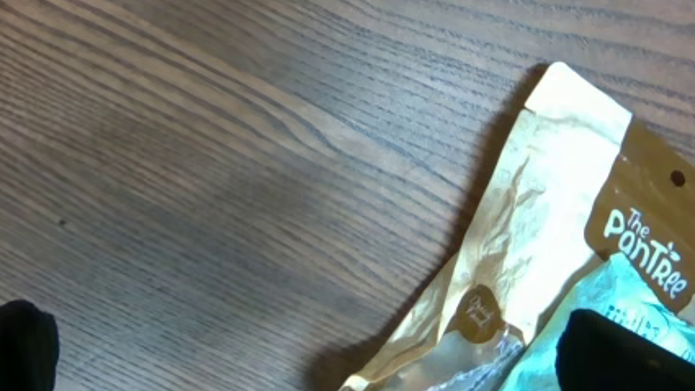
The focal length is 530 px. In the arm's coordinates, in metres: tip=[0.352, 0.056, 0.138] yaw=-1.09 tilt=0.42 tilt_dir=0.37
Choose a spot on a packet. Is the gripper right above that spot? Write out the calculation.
Packet: at (592, 195)
Spot straight below the gripper: (283, 206)
Error right in the picture ≈ 0.129 m
Error up in the picture ≈ 0.009 m
Picture right, in the arm's axes = (cos(yaw), sin(yaw)) = (cos(-1.09), sin(-1.09)) = (0.462, -0.887)
Picture up, in the arm's axes = (-sin(yaw), cos(yaw)) = (0.887, 0.462)
Move = error right × picture right + error up × picture up = 0.129 × (0.462, -0.887) + 0.009 × (0.887, 0.462) = (0.068, -0.110) m
Goal = tip + move = (0.352, 0.056) + (0.068, -0.110) = (0.420, -0.054) m
Distance to move = √(0.068² + (-0.110)²) = 0.129 m
Lined up (within 0.02 m)? 0.129 ≥ 0.02, so no
